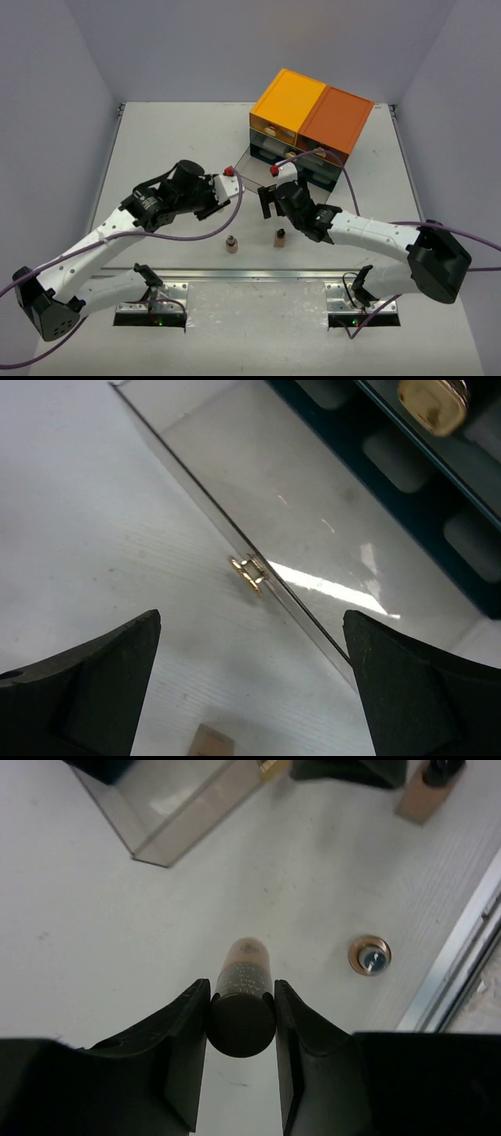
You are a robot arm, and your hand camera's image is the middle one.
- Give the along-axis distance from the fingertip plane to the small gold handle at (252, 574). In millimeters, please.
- roughly 68mm
